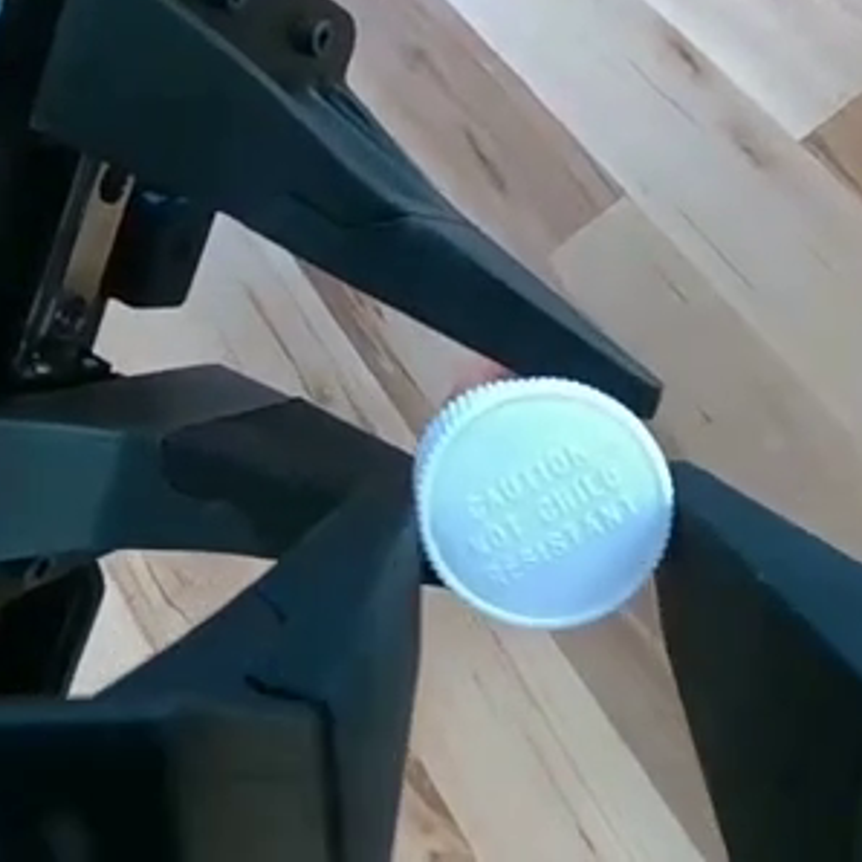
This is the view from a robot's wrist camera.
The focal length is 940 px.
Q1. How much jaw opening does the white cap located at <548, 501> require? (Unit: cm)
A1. roughly 2.6 cm

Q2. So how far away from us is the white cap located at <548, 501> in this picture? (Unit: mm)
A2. It's about 94 mm away.

